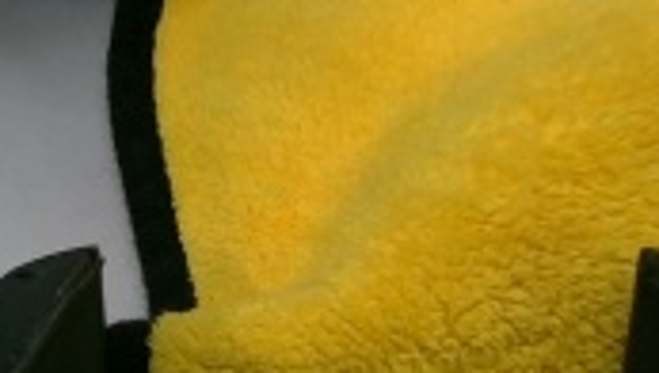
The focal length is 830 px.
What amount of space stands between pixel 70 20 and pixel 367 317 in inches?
5.01

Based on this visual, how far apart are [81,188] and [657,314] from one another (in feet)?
0.382

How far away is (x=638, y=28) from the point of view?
0.436ft

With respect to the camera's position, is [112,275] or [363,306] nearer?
[363,306]

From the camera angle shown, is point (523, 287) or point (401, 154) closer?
point (523, 287)

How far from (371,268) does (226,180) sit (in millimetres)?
41

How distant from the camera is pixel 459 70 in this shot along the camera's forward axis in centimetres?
14.6

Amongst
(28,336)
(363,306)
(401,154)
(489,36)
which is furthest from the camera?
(489,36)

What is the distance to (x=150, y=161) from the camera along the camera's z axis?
15.2cm

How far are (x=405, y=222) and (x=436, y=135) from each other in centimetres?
2.0

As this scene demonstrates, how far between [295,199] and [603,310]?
53mm

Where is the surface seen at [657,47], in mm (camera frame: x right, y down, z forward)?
(50, -21, 130)

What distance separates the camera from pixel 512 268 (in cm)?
11.1

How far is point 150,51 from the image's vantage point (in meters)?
0.167

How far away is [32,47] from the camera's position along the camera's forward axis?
0.194 meters

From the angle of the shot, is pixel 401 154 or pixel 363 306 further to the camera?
pixel 401 154

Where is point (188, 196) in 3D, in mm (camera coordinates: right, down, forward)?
(-25, 2, 143)

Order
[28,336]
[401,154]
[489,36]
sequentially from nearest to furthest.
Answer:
1. [28,336]
2. [401,154]
3. [489,36]

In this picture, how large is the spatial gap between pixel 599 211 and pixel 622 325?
0.81 inches

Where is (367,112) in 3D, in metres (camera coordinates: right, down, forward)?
(0.006, -0.013, 0.145)

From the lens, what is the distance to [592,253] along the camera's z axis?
0.113 metres

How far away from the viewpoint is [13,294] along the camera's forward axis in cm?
8.3

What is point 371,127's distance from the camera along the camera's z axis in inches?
5.60
